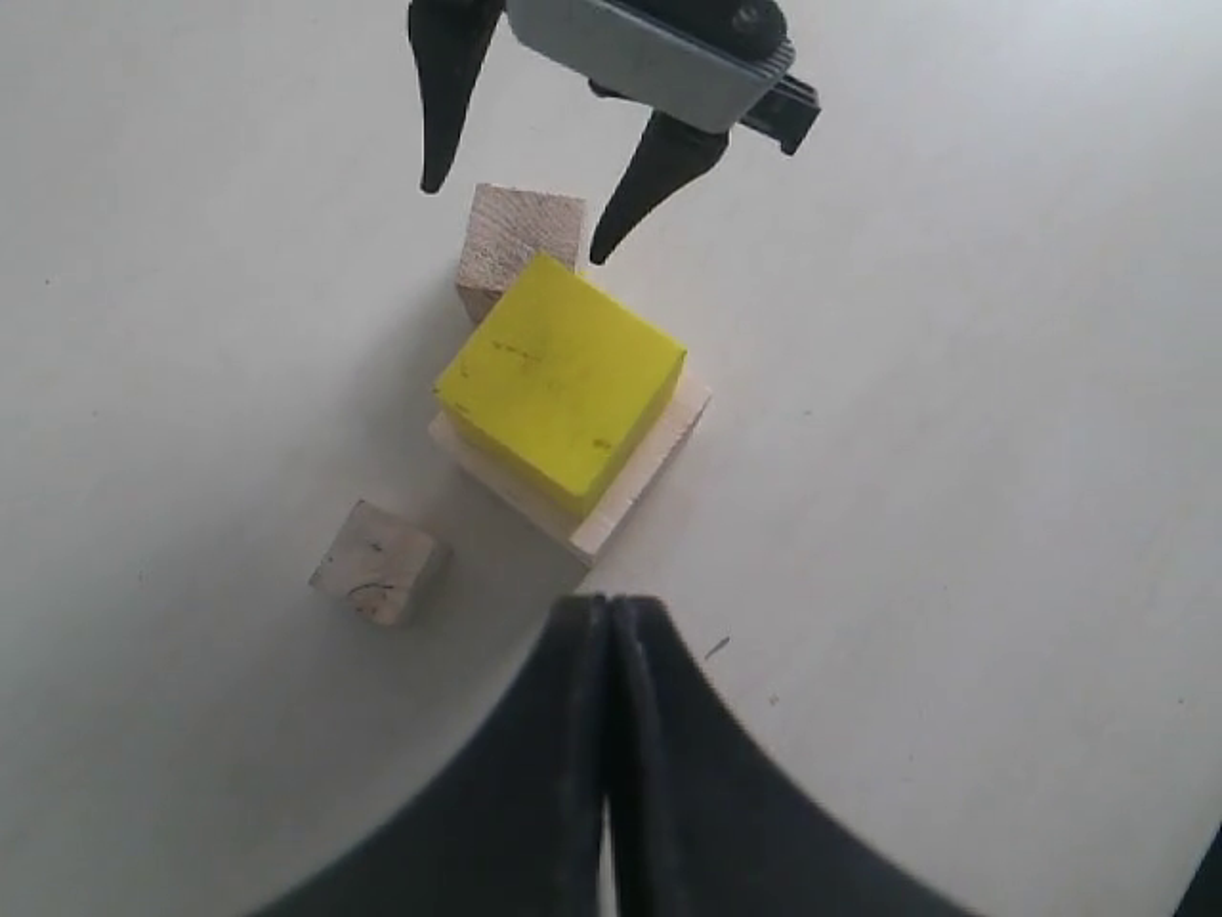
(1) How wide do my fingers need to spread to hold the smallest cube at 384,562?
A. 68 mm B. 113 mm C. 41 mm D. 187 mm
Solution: C
